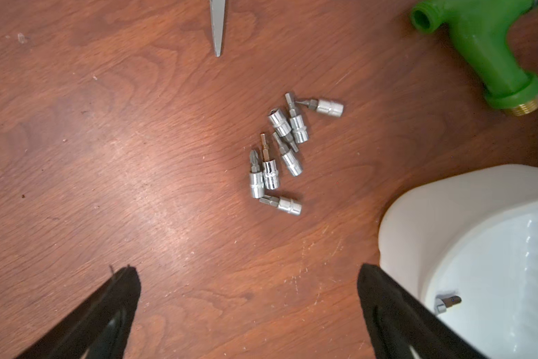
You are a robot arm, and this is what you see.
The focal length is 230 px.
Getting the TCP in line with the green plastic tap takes 152 mm to the right and 95 mm up.
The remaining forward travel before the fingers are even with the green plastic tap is 103 mm.
